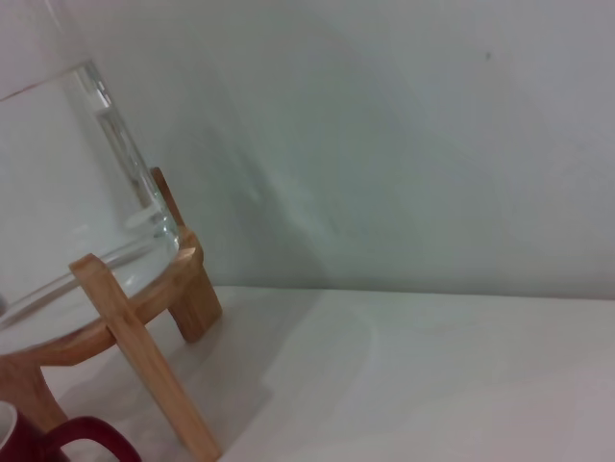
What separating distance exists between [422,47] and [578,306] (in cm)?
18.6

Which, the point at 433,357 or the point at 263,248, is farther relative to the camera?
the point at 263,248

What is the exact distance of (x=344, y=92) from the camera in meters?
0.388

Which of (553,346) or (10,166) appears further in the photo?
(553,346)

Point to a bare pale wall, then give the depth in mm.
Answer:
(404, 126), 380 mm

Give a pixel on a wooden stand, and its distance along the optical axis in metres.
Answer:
(145, 347), 0.317 metres

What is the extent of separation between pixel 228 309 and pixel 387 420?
0.726ft

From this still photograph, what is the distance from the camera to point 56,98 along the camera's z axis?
31.1 cm

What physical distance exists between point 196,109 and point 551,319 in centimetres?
29.9

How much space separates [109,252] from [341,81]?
0.182 m

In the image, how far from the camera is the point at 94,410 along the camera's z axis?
44.7 centimetres

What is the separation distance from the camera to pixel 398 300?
438 mm

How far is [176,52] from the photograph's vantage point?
1.442 feet

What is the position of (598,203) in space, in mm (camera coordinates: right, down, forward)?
(168, -18, 347)

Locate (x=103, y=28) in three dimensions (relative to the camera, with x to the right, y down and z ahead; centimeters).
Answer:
(-16.5, -16.1, 46.1)

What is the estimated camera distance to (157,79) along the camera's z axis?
0.463 metres

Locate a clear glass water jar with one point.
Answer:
(67,184)

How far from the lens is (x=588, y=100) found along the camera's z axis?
0.320 metres

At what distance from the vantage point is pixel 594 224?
35.5 cm

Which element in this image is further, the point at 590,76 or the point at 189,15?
the point at 189,15
